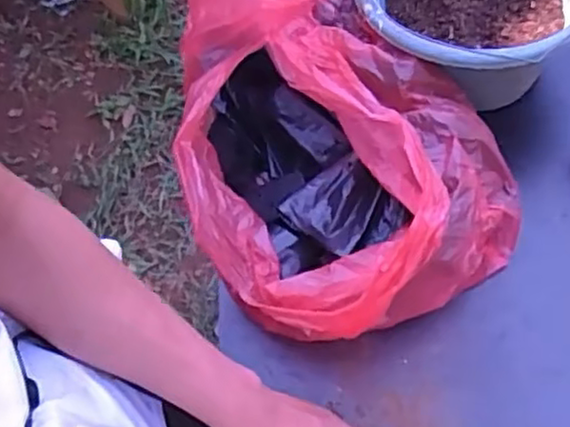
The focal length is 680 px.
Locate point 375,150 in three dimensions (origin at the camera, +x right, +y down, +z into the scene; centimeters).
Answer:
(8.3, -5.8, 62.0)

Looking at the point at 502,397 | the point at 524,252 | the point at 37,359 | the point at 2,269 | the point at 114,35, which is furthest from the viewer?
the point at 114,35

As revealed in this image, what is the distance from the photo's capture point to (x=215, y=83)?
0.625m

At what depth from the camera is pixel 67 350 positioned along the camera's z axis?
1.499 ft

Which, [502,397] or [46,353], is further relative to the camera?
[502,397]

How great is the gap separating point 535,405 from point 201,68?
1.478ft

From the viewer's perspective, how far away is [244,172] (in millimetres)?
706

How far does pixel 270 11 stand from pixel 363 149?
6.00 inches

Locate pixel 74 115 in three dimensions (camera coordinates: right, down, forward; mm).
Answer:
(-513, -243, 1691)

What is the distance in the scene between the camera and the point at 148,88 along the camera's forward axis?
1671 millimetres

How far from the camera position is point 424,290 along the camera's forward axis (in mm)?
632

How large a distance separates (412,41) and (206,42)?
0.198 meters

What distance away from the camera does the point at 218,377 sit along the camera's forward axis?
49.0cm

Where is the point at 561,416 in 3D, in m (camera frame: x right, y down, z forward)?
(0.255, 0.185, 0.637)

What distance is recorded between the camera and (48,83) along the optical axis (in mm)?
1720

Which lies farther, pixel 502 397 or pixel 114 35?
pixel 114 35

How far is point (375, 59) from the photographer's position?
64.1 cm

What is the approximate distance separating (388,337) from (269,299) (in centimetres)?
14.8

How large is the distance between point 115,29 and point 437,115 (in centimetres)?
131.7

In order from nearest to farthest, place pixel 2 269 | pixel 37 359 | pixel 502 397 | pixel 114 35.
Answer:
pixel 2 269 → pixel 37 359 → pixel 502 397 → pixel 114 35

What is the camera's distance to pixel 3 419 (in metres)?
0.359

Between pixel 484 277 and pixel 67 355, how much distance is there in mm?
413

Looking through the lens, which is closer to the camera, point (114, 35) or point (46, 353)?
point (46, 353)
